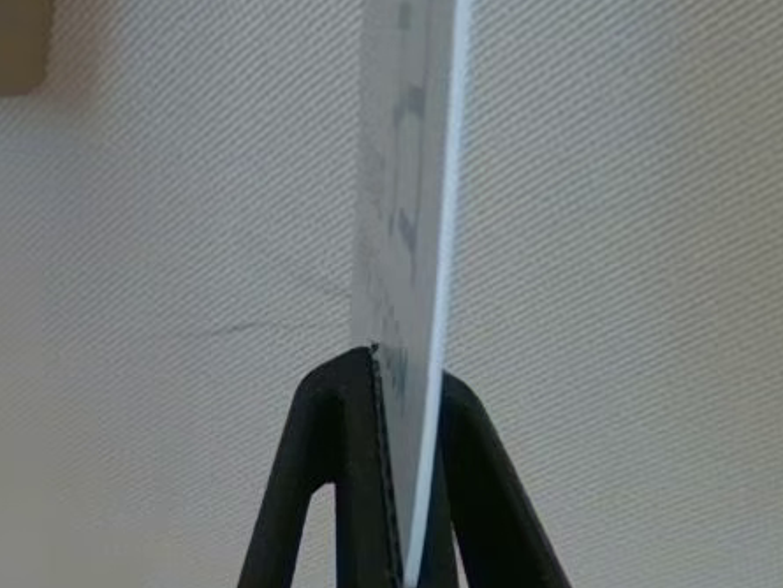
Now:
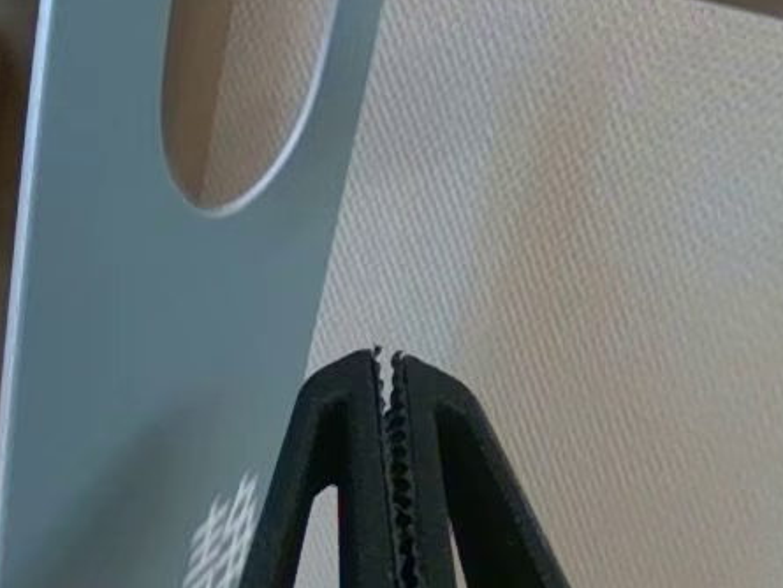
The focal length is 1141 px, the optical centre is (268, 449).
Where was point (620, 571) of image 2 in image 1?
[517, 31]
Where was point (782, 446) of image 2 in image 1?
out of view
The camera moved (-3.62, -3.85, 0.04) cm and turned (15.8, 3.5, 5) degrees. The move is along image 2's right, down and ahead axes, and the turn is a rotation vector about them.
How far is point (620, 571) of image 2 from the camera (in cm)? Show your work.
In image 1: (517, 31)
Lens distortion: small
Corrected for the turn = (517, 31) rotated by (-15.8, -3.5, -5) degrees = (410, 350)
Shift in y = 350 - 571 = -221 px
Pixels from centre = 350 - 449 = -99 px
Depth = (focal length * move down - pixels from centre * move ahead) / shift = (1141 * (-3.85) - (-99) * 0.04) / (-221) = (-4392.85 - (-3.96)) / (-221) = -4388.89 / (-221) = 19.9 cm
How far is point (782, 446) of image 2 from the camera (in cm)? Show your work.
In image 1: out of view, so can't triangulate
Depth by eye: about 18.0 cm
